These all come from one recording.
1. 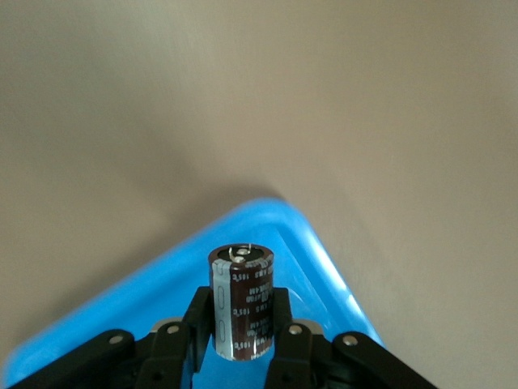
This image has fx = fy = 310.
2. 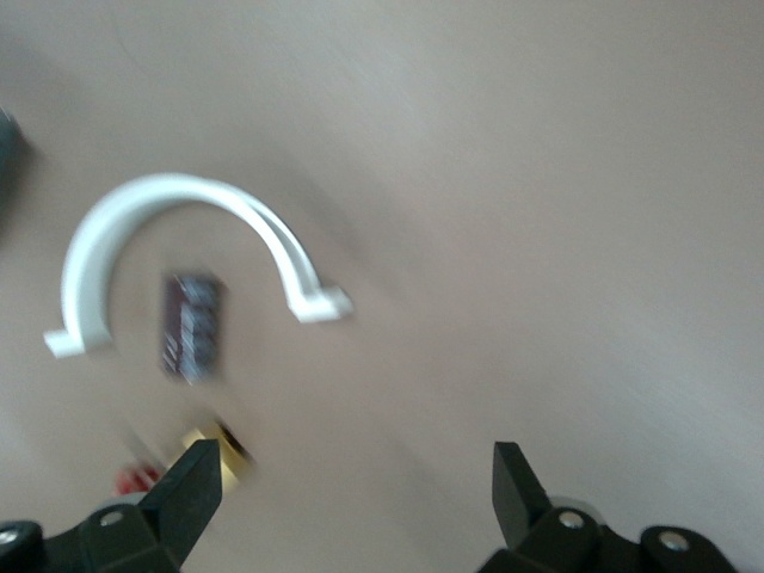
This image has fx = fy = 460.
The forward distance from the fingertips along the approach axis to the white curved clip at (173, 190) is 12.3 centimetres.
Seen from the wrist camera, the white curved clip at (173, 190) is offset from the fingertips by 11.8 centimetres left.
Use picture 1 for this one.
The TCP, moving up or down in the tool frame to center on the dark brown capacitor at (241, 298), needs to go 2.2 centimetres up.
